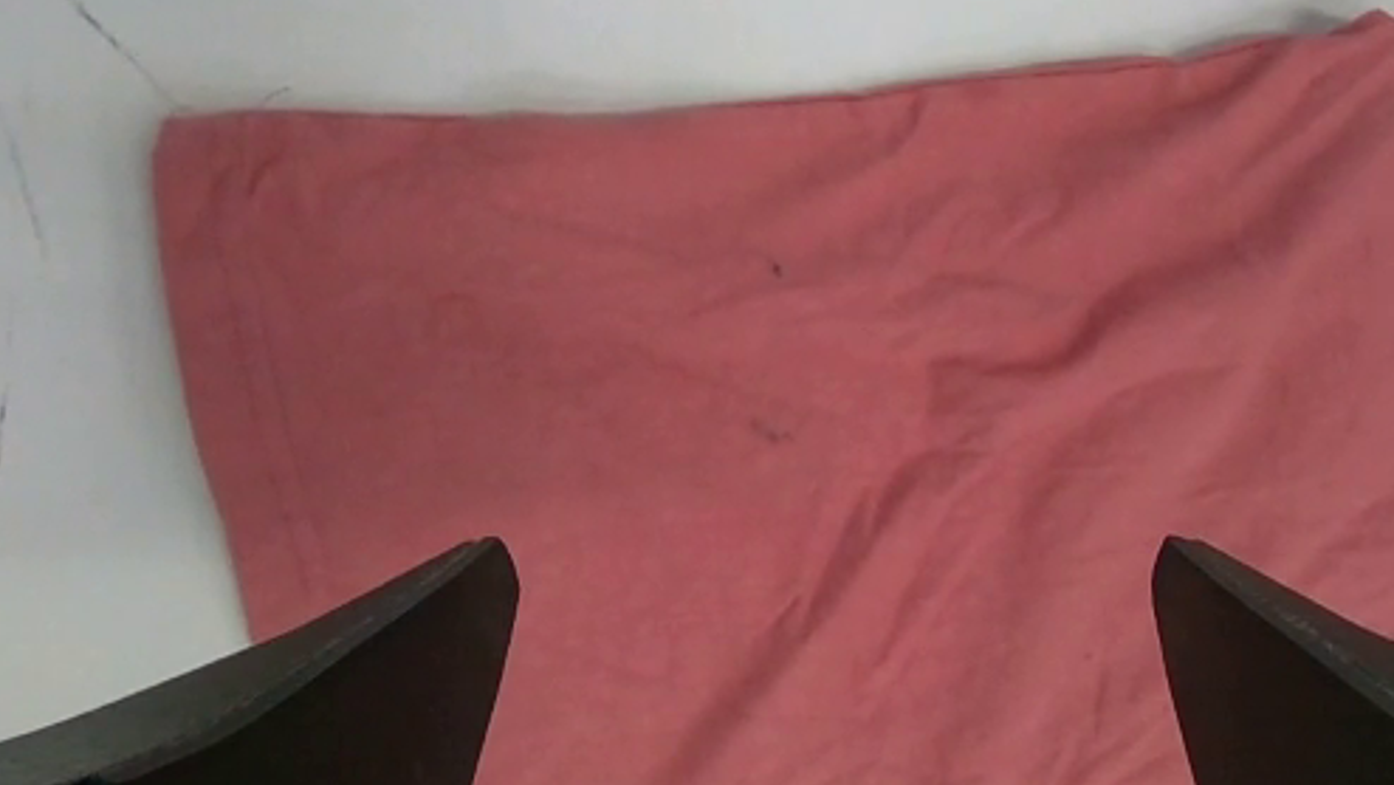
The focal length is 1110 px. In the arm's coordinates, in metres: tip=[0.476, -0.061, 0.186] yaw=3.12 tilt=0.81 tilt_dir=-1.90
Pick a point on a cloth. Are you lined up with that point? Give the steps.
Cloth: pixel (831, 402)
Spot straight below the gripper: (657, 431)
Gap right in the image ≈ 0.049 m
Gap up in the image ≈ 0.007 m
Image right, in the arm's axes = (cos(yaw), sin(yaw)) = (cos(3.12), sin(3.12)) = (-1.000, 0.022)
Image up, in the arm's axes = (-sin(yaw), cos(yaw)) = (-0.022, -1.000)
Move = gap right * image right + gap up * image up = 0.049 * (-1.000, 0.022) + 0.007 * (-0.022, -1.000) = (-0.049, -0.006) m
Target = tip + move = (0.476, -0.061) + (-0.049, -0.006) = (0.427, -0.067) m
Length of the move = sqrt((-0.049)^2 + (-0.006)^2) = 0.049 m
Lined up (within 0.02 m)? 0.049 >= 0.02, so no
